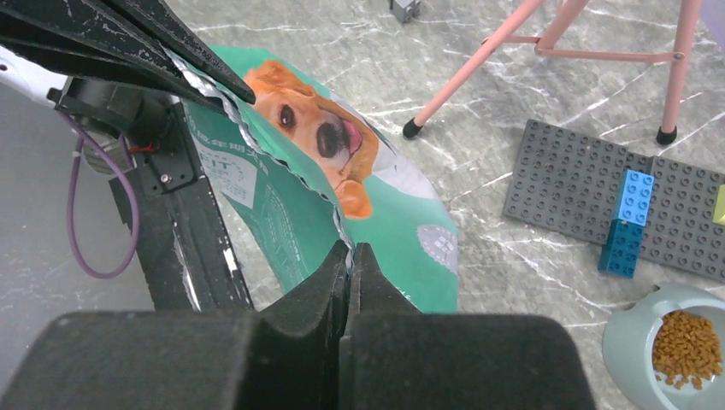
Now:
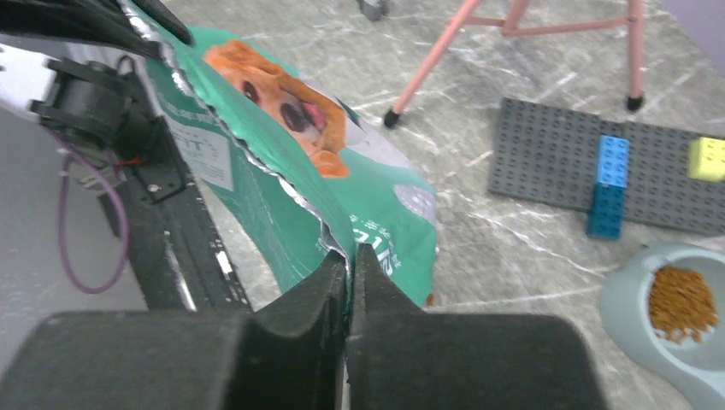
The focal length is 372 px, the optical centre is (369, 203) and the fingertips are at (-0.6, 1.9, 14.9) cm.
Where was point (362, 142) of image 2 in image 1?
[390, 166]
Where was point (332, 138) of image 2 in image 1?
[360, 163]
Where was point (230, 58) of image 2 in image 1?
[267, 81]
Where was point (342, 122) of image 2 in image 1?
[376, 143]
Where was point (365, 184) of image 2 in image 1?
[387, 227]
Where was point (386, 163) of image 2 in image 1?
[409, 193]
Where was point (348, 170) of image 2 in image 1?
[371, 207]
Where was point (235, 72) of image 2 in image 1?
[274, 95]
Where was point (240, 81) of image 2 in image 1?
[278, 106]
